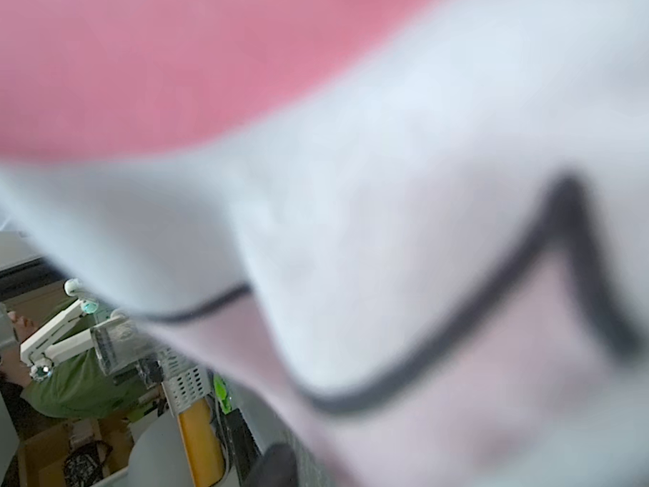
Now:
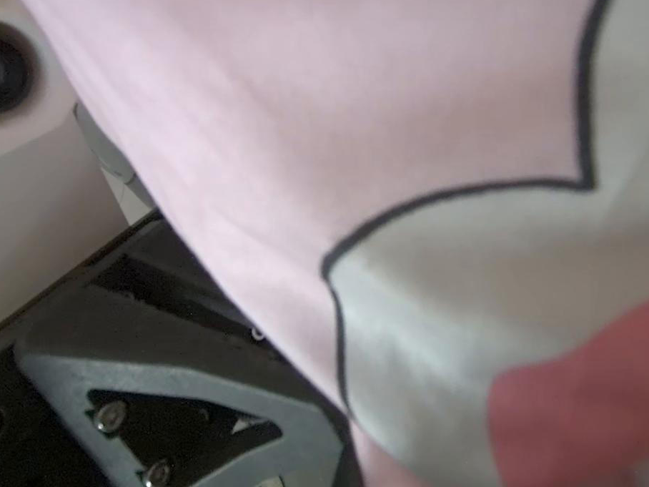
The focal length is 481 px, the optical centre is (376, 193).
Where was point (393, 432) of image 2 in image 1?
moved
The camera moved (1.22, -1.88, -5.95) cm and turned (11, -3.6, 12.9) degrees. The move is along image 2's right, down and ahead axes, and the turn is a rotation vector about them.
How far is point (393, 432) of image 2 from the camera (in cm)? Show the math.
In image 1: it moved, so can't triangulate
Depth by eye ~ 7.3 cm
